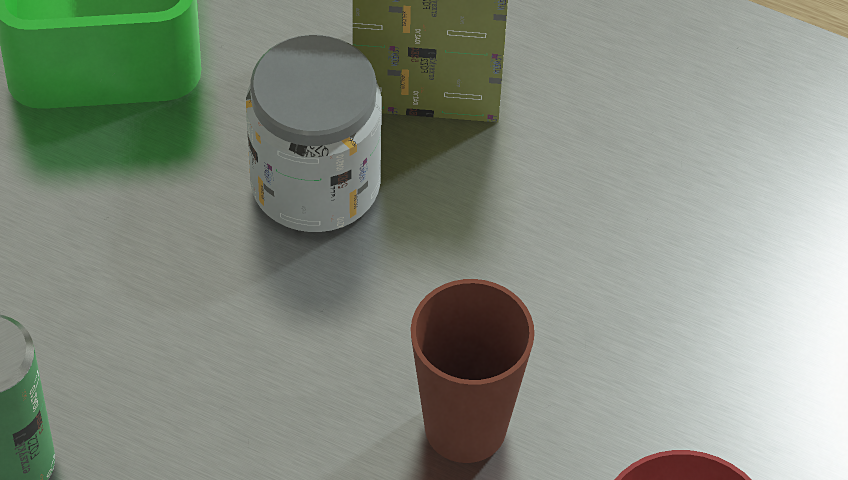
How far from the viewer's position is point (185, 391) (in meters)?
1.628

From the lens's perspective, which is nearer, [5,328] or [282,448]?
[5,328]

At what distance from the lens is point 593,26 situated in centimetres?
179.2

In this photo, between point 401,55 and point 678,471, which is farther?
point 401,55

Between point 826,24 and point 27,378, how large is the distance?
130.7 centimetres

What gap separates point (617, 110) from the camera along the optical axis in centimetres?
175.3

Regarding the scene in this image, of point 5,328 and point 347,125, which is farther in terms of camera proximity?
point 347,125

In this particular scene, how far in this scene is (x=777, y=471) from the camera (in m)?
1.606

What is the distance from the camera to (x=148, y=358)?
1.640m

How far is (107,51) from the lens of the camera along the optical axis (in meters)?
1.700

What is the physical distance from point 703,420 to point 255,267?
29.9 centimetres

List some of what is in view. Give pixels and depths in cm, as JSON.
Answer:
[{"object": "cup", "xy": [470, 348], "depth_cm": 159.2}]

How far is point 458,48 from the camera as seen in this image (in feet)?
5.519

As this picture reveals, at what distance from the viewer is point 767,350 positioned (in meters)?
1.653

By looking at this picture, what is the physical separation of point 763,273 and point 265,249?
31.8 cm

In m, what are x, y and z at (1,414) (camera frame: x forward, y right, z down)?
(1.495, -0.239, 0.099)

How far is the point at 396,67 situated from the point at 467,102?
2.24 inches

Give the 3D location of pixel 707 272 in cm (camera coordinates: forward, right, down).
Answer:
(168.4, 18.1, 2.1)
